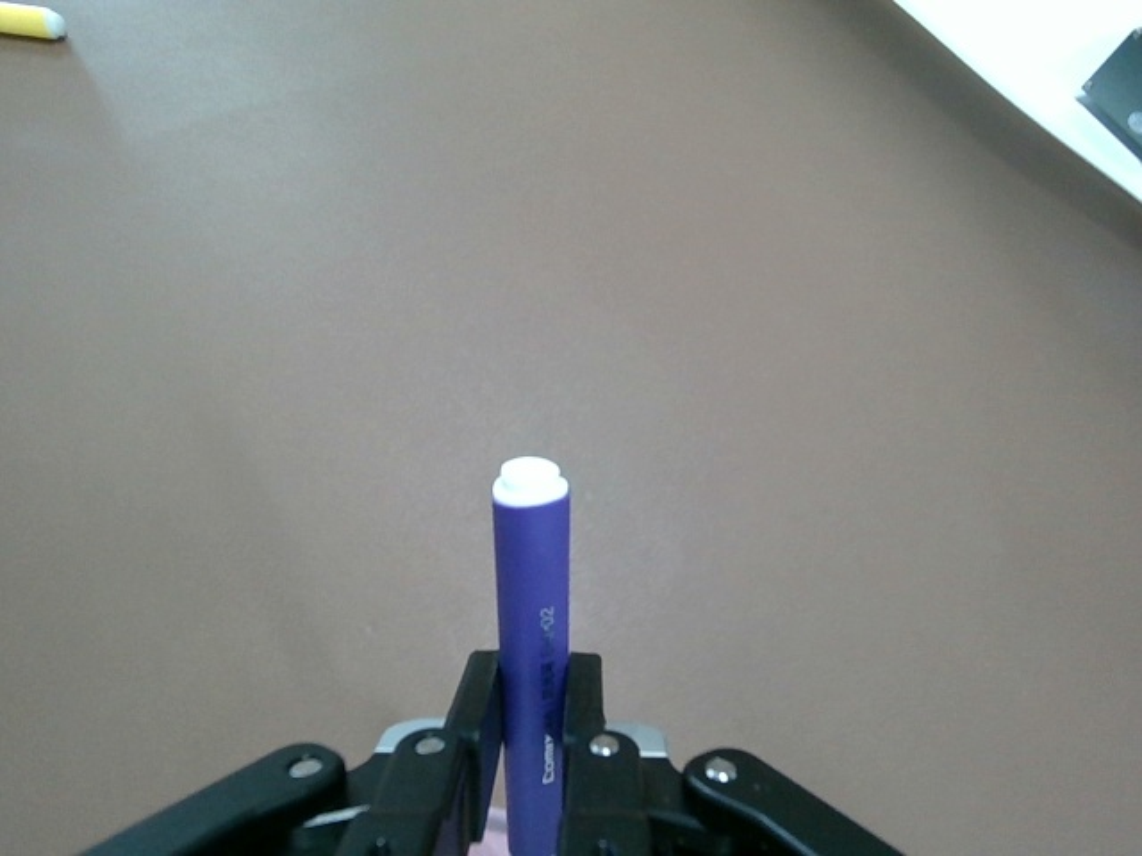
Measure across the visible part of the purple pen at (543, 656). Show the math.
True span: about 1.4 cm
Opposite edges: (500, 656), (568, 656)
Apparent span = 568 - 500 = 68 px
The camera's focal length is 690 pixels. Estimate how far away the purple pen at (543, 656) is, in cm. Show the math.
Depth = focal length * true span / apparent span = 690 * 1.4 / 68 = 14.2 cm
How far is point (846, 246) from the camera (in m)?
0.429
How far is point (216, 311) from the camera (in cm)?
35.0
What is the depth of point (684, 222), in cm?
42.0
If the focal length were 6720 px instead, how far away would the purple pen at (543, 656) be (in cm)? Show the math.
Depth = focal length * true span / apparent span = 6720 * 1.4 / 68 = 138.4 cm
